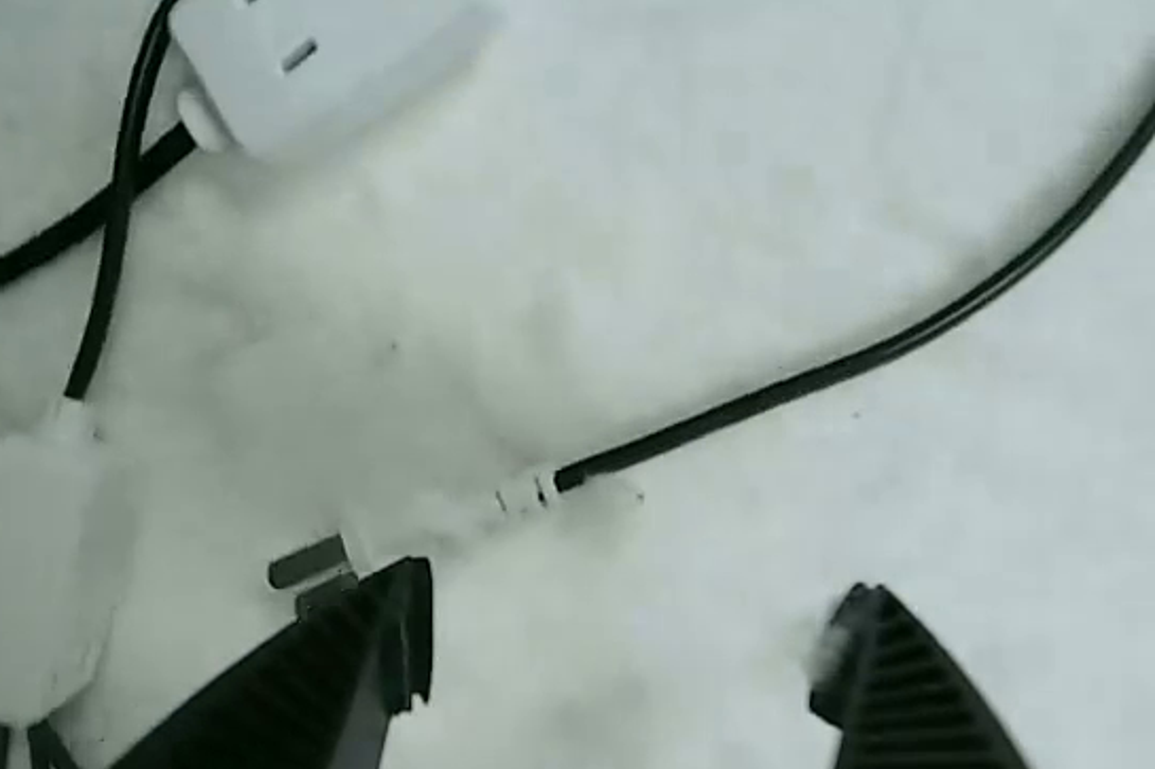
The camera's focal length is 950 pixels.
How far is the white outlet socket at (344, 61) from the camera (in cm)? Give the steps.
True span ≈ 4.3 cm
Opposite edges: (189, 61), (456, 61)
Span in pixels = 456 - 189 = 267 px
Depth = focal length × true span / span in pixels = 950 × 4.3 / 267 = 15.3 cm
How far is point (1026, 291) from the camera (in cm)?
15.7
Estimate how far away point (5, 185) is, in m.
0.181
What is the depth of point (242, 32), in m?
0.151
